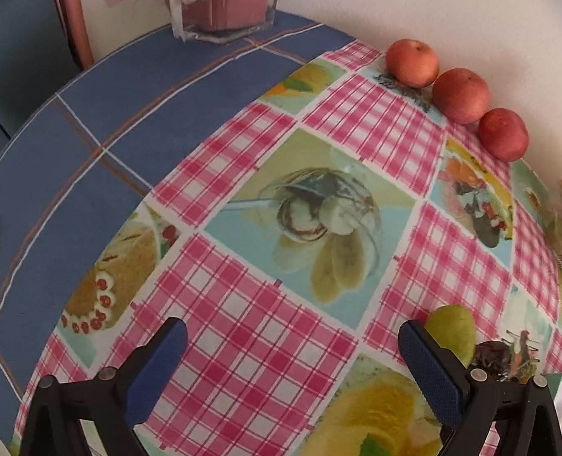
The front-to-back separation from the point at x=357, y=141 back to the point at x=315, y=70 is 4.0 cm.
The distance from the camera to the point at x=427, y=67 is 22.9 cm.
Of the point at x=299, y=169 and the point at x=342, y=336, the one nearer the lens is the point at x=342, y=336.
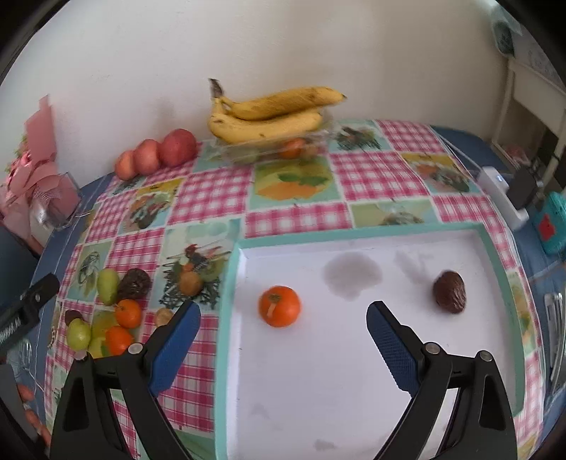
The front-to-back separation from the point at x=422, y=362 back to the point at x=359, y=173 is 22.2 cm.
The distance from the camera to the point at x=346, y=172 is 28.5 cm.
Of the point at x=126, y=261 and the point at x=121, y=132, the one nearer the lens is the point at x=126, y=261.
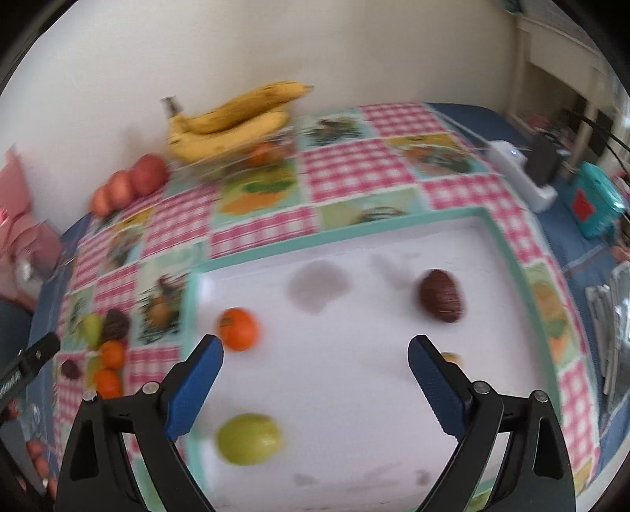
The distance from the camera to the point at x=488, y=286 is 17.9 cm.
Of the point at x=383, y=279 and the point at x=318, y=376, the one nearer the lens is the point at x=318, y=376.
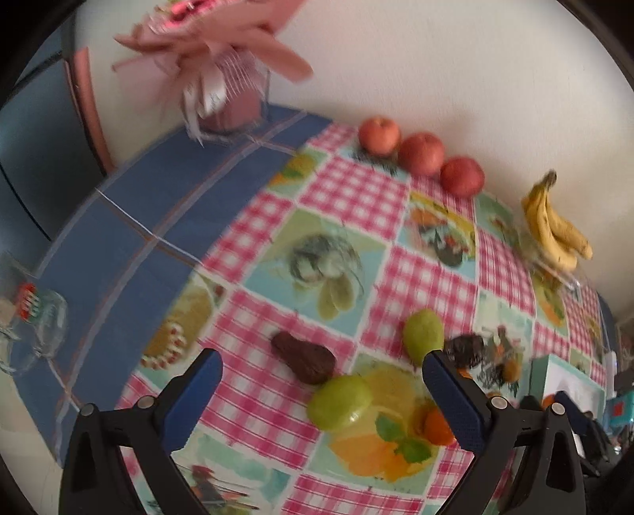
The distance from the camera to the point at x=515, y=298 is 25.8 cm.
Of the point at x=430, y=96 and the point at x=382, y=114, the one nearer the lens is the point at x=430, y=96.
